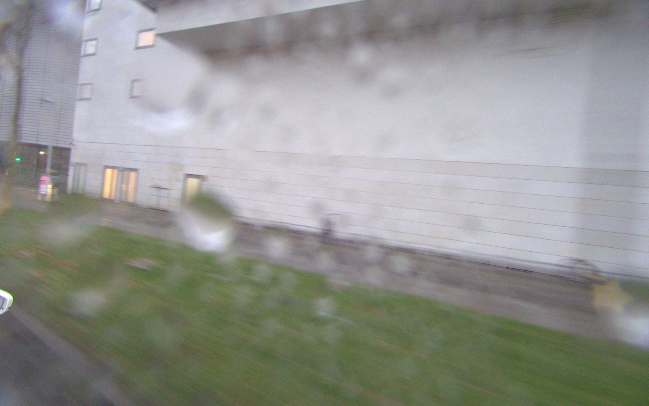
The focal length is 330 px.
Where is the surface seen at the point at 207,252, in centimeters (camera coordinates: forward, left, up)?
(729, 260, -85)

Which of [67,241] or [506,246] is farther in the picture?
[506,246]

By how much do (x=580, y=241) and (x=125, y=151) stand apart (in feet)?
76.2

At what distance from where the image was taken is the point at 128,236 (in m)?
8.04

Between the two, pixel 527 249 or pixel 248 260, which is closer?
pixel 248 260

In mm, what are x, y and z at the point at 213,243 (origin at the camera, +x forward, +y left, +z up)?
(9493, 3200, -867)

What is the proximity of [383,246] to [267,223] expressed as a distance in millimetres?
5513

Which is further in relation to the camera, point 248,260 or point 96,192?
point 96,192

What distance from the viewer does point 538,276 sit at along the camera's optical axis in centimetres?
1033

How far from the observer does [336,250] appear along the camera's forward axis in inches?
443

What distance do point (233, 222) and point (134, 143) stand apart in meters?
9.37

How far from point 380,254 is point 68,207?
14.3 meters

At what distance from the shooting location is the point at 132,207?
1954 cm

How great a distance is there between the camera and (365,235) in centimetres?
1363

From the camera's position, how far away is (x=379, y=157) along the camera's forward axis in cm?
1355

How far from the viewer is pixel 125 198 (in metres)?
20.5

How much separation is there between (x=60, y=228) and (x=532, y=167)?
14.0 metres

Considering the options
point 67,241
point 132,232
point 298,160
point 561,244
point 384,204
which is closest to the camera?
point 67,241

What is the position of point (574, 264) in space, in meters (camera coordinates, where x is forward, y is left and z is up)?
(10.58, -7.89, -1.61)

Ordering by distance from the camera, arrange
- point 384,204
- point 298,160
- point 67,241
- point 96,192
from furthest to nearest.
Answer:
1. point 96,192
2. point 298,160
3. point 384,204
4. point 67,241

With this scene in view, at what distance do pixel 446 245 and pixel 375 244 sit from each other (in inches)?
105

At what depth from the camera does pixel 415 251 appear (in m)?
12.3

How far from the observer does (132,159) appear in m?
20.4
